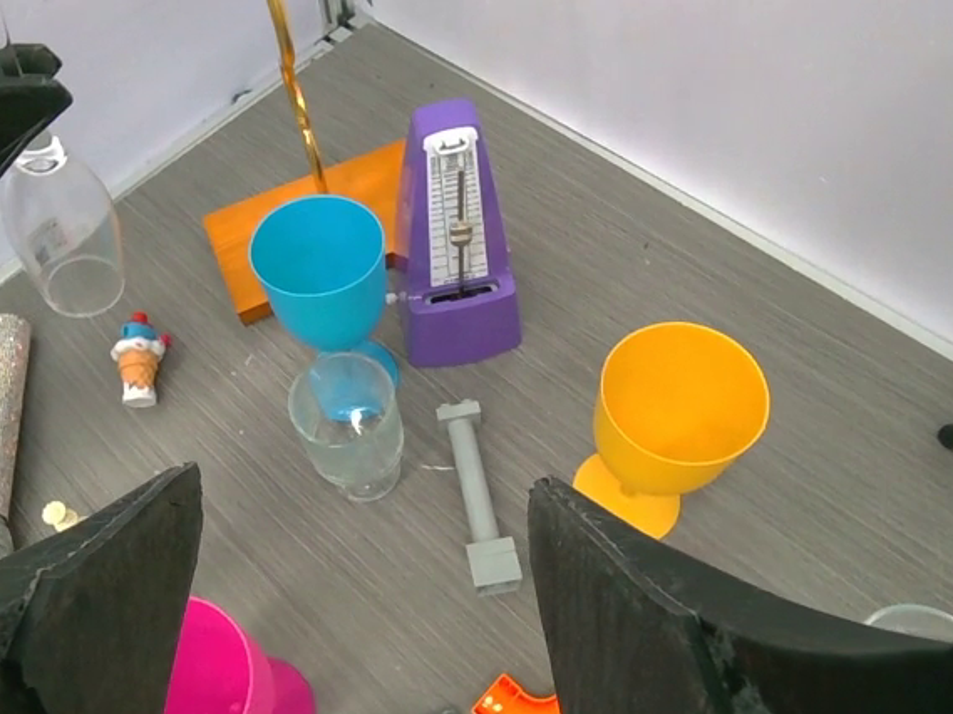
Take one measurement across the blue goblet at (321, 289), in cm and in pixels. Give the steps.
Actual size ≈ 10.1 cm
Endpoints: (312, 195), (327, 350)
Size in pixels = √((327 - 312)² + (350 - 195)²) = 156 px
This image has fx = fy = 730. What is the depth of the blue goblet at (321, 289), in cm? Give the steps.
Depth = focal length × actual size / size in pixels = 730 × 10.1 / 156 = 47.3 cm
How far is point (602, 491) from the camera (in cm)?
51.9
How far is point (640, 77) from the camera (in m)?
0.61
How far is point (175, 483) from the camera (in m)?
0.13
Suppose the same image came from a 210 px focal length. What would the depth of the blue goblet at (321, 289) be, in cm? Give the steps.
Depth = focal length × actual size / size in pixels = 210 × 10.1 / 156 = 13.6 cm
